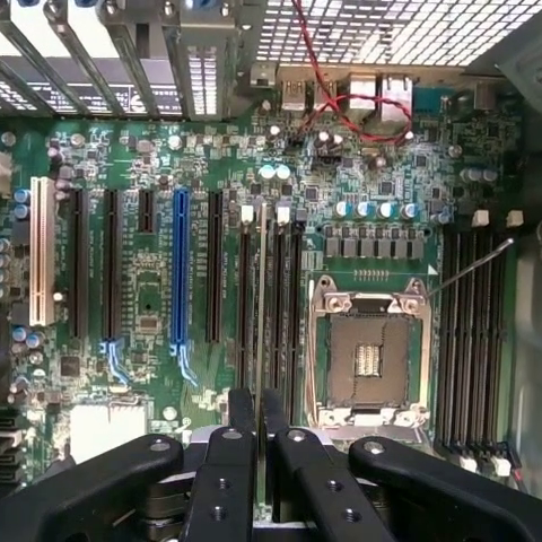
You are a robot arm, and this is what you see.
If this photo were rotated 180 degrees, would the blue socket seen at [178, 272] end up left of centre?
no
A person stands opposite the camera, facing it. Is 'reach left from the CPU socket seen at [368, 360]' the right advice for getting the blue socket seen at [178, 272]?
no
